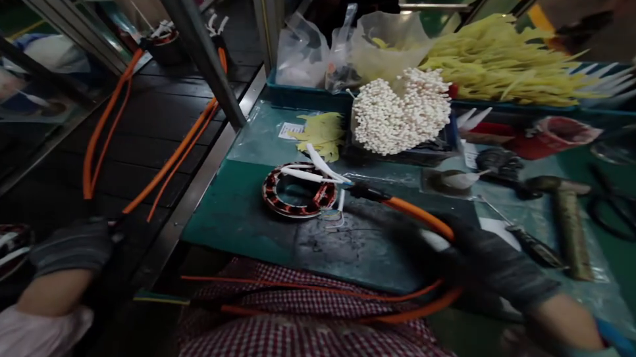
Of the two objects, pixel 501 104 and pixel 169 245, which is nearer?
pixel 169 245

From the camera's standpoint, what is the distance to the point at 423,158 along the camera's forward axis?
0.445m

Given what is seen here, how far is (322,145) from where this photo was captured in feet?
1.510

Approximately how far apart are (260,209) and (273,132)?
0.799 ft

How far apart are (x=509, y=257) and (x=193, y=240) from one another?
0.443 m

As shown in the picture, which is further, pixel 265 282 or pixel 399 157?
pixel 399 157

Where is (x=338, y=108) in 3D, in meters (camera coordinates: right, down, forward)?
(0.045, -0.231, 0.510)

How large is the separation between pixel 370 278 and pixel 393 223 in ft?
0.407

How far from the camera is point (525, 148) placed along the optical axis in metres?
0.501

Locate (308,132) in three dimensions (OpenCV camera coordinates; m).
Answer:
(-0.025, -0.144, 0.477)

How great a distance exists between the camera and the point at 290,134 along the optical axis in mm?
475

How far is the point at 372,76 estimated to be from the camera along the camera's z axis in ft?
1.346

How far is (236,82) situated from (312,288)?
2.296 ft

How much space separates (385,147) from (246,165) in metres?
0.269

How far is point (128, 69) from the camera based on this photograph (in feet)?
1.563

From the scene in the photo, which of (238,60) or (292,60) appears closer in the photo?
(292,60)

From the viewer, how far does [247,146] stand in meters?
0.445

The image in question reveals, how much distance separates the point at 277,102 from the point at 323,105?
0.112 m

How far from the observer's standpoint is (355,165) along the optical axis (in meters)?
0.458

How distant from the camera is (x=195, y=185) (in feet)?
1.308

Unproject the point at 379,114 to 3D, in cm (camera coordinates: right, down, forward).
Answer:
(9.3, -13.6, 34.6)
